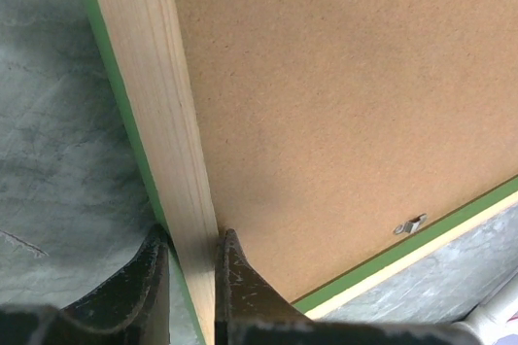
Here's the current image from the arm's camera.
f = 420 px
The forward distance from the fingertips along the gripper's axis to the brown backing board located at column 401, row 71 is 1.6 inches.
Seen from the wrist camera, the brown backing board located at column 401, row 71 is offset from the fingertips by 2.7 inches right.
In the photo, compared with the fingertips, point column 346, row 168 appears higher.
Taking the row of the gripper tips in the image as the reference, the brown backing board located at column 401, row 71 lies above it.
